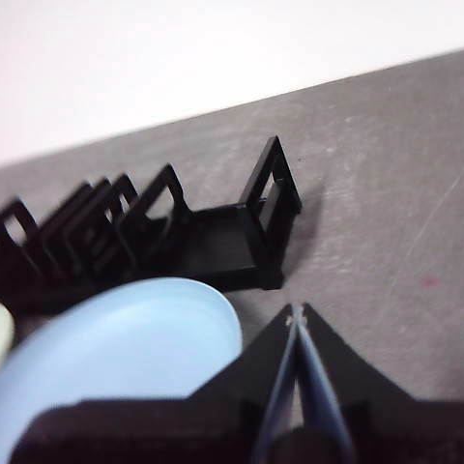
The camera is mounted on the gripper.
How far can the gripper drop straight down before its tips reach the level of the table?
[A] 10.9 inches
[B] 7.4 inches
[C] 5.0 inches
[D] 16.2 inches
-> C
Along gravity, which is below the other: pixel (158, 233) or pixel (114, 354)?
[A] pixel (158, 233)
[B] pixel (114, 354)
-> B
